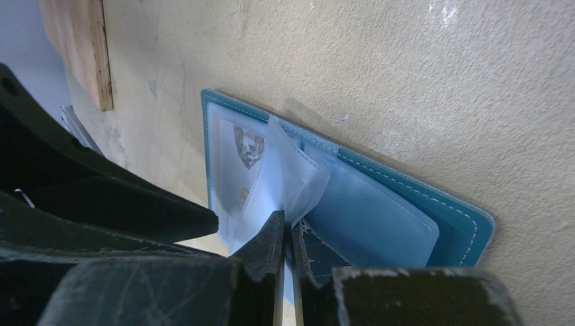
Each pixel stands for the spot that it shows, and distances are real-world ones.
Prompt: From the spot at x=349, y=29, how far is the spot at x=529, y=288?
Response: It comes to 102 mm.

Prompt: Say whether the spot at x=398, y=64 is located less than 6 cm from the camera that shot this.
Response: No

